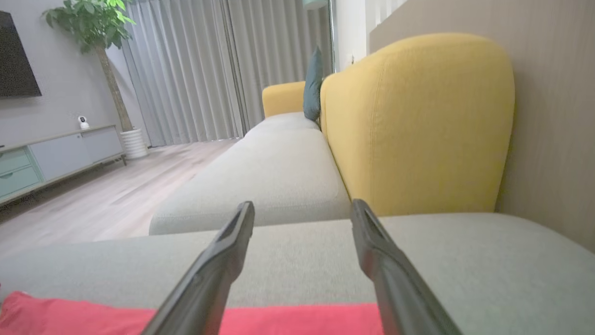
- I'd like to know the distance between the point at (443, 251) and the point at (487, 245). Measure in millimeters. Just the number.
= 66
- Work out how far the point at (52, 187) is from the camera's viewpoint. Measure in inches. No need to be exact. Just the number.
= 90
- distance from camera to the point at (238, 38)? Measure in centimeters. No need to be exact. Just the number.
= 345
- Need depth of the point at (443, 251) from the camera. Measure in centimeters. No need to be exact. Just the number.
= 31
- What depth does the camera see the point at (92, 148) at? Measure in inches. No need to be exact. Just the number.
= 96
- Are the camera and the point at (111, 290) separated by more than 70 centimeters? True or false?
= False
